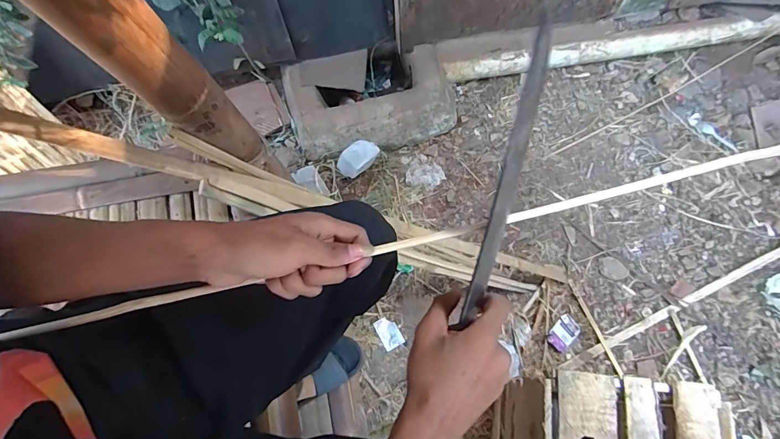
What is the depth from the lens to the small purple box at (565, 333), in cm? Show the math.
Edges: (574, 320), (552, 347)
Actual size across the view: about 9.7 cm
Size in pixels = sqrt((574 - 552)^2 + (347 - 320)^2) = 35 px
Focal length: about 410 px
Distance from the camera = focal length * actual size / size in pixels = 410 * 9.7 / 35 = 113.6 cm
